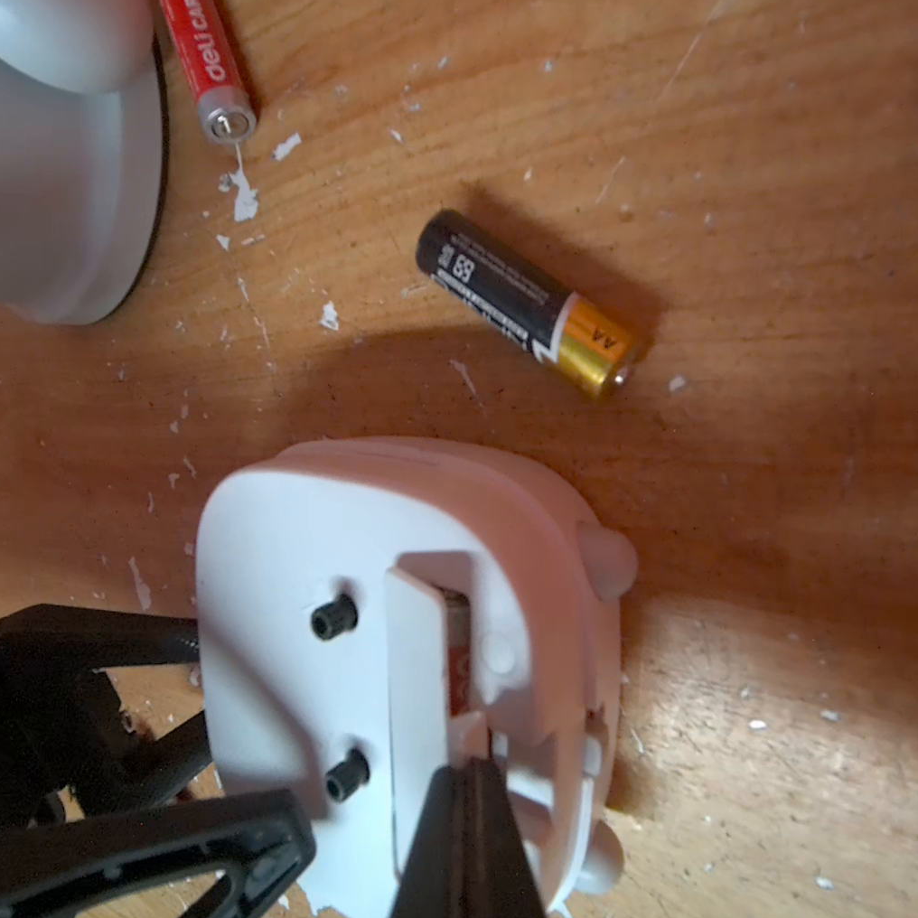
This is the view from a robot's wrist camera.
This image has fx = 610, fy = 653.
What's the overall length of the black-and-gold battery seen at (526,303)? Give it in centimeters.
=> about 4.9 centimeters
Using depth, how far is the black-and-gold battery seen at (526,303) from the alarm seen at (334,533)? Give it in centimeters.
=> about 5.3 centimeters
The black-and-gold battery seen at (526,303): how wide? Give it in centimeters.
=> about 1.3 centimeters
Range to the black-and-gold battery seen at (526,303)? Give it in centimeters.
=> about 11.4 centimeters
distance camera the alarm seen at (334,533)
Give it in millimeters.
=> about 110 millimeters
